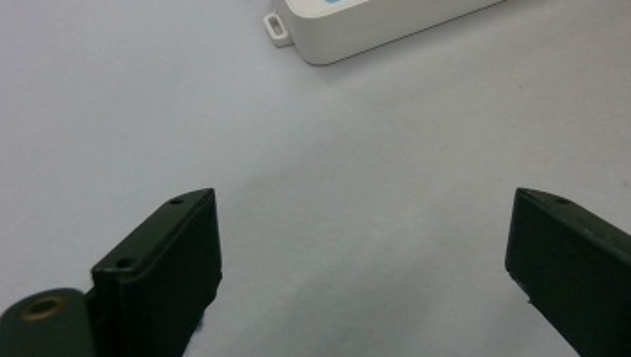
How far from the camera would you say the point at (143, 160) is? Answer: 6.9 in.
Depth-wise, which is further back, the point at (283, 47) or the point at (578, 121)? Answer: The point at (283, 47).
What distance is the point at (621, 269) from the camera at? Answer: 2.5 in.
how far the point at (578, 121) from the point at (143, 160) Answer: 7.4 in.
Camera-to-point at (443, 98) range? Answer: 6.7 in.
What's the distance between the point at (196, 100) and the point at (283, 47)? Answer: 2.1 in.
